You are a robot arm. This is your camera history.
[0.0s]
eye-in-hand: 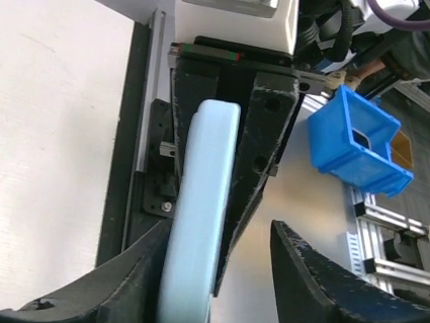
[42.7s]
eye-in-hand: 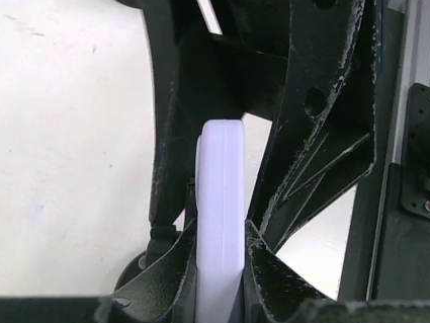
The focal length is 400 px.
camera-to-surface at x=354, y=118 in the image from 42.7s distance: 16 centimeters
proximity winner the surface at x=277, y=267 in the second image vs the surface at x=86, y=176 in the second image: the surface at x=277, y=267 in the second image
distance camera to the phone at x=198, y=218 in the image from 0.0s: 10 centimeters
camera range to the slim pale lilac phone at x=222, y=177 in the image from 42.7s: 11 centimeters
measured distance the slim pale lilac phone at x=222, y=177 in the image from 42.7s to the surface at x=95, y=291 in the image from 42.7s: 29 centimeters
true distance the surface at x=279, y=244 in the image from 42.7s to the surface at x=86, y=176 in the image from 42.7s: 29 centimeters
